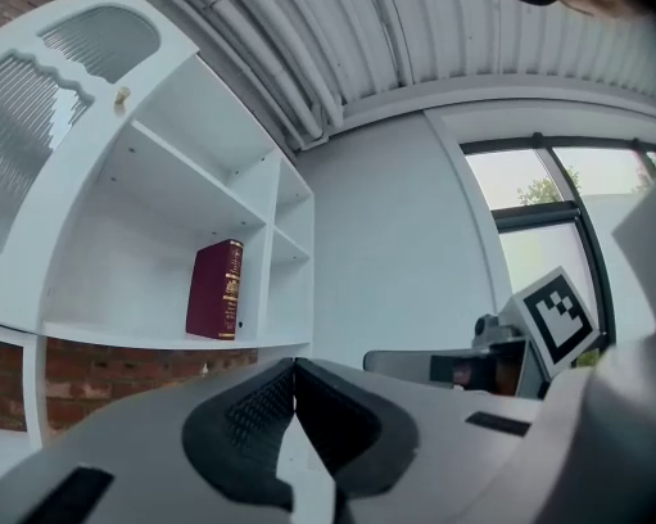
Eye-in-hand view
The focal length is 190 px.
Is the point at (x=439, y=148) or is the point at (x=145, y=271) the farther one from the camera? Answer in a sentence.

The point at (x=439, y=148), it's more distant.

Tell me how far into the scene the book at pixel (x=217, y=289) sits, measured from the camera. Report lengths in cm. No need to be exact. Tell me briefly.

37 cm, roughly.

The point at (x=408, y=184) — depth, in cm? No need to be exact. Tell me briefly.

108 cm from the camera.

Is the point at (x=462, y=310) nearer than 30 cm to the camera or not? Yes or no?

No.

Estimate how far from the lens the point at (x=466, y=226) is. Report lengths in cm. No need to be exact. Answer in a sentence.

It's roughly 90 cm from the lens.

Camera-to-point at (x=236, y=289) range, in cm? No need to be exact. Answer in a sentence.

The camera is 39 cm from the point at (x=236, y=289).

What depth would a depth sensor at the camera report for the point at (x=375, y=346), in cm? No need to be exact. Tell me briefly.

Estimated at 87 cm.

